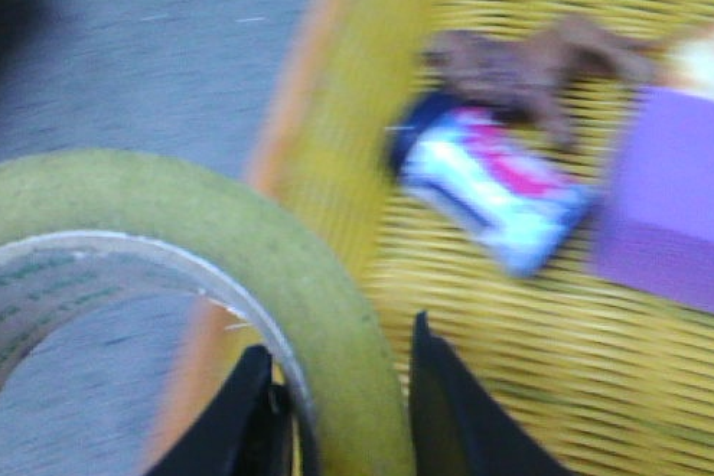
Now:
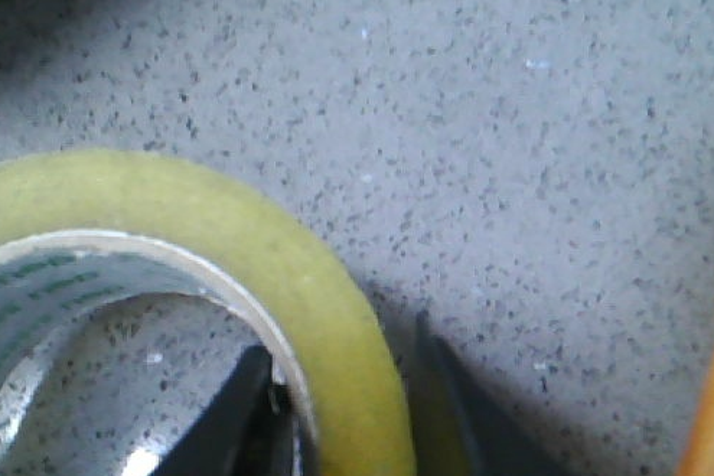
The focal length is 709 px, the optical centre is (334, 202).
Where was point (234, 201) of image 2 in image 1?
moved
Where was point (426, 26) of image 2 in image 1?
hidden
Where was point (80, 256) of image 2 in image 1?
moved
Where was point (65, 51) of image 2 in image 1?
out of view
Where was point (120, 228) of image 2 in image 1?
moved
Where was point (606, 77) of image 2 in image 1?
[148, 343]
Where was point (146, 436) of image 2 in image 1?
out of view
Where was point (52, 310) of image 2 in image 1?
moved
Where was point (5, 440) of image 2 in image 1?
out of view
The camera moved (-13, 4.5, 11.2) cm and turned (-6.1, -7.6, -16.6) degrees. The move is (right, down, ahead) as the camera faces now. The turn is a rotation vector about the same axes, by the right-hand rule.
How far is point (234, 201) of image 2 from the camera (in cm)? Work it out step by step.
In image 1: it moved, so can't triangulate
Depth ≈ 10.2 cm
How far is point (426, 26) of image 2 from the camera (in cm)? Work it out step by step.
In image 1: hidden, so can't triangulate
Depth ≈ 22.2 cm
